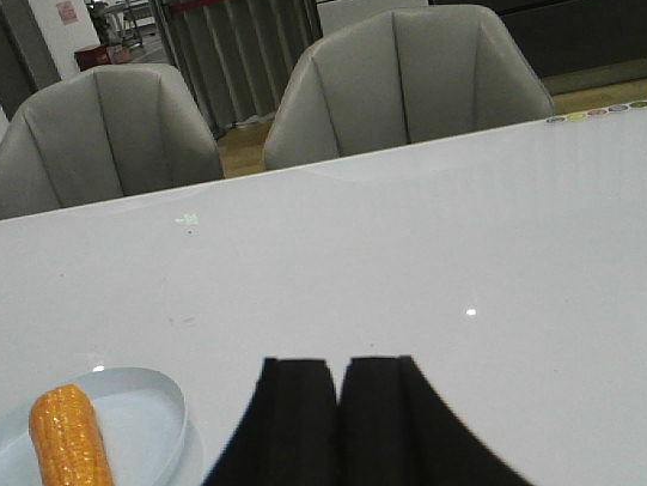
Query: Q: distance between point 384,128 and the bumpy orange corn cob near 71,457 in cm?
Result: approx 78.1 cm
Query: Checking: how far is the bumpy orange corn cob near 71,457 from my camera right now in cm?
Result: 39.3 cm from the camera.
Query: Out of point 384,128 and the shallow pale-blue plate near 164,430, which one is the farther away?
Result: I'd go with point 384,128.
